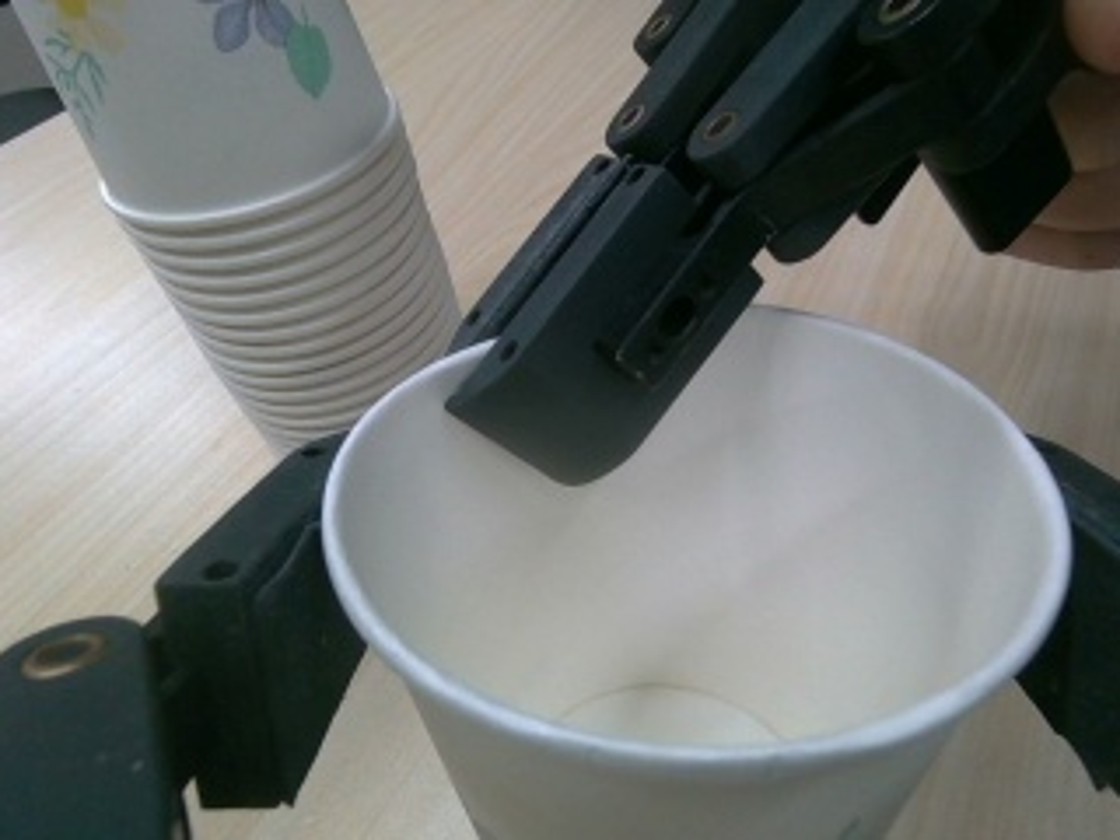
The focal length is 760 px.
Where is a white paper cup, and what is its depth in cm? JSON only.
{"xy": [694, 638], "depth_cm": 12.6}
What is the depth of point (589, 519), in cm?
10.7
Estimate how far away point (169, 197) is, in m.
0.162
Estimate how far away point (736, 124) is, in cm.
8.9
